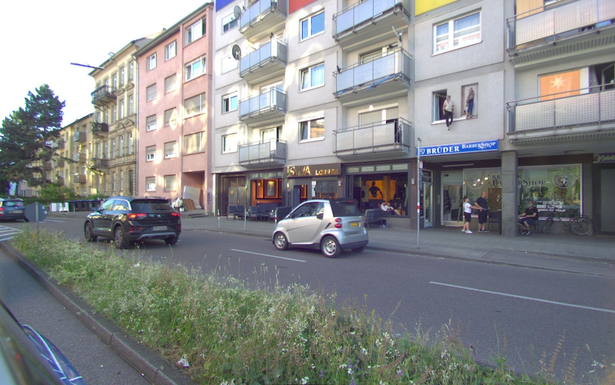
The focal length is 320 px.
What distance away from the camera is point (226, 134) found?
22519mm

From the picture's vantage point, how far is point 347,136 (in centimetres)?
1511

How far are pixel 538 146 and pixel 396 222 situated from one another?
6.00 meters

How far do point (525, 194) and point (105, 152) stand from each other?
42.5 meters

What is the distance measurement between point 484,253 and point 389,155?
6804 mm

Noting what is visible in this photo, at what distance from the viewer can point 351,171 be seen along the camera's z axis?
16.1 m

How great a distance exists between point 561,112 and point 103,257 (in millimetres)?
13462

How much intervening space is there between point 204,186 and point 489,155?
1834cm

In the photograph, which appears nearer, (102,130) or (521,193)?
(521,193)

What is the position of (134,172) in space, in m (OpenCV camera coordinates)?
(-17.14, -1.89, 32.45)

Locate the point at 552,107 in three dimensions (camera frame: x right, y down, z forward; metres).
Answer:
(7.88, -2.58, 10.11)

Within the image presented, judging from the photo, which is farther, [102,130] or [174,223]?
[102,130]

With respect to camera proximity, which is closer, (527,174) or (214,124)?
(527,174)

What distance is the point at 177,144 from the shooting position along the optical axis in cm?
2732

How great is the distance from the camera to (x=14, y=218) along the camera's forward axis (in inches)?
753

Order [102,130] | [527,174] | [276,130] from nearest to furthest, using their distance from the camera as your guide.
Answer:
[527,174] < [276,130] < [102,130]

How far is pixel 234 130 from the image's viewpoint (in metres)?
21.9

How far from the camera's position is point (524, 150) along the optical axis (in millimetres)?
11807

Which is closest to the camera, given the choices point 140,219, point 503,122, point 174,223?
point 140,219

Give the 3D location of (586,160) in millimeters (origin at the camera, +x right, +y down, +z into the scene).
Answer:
(10940, -1150, 12340)

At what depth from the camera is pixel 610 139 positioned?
9.84 meters

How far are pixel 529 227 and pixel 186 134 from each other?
23348 millimetres

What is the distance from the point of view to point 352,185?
1609 cm
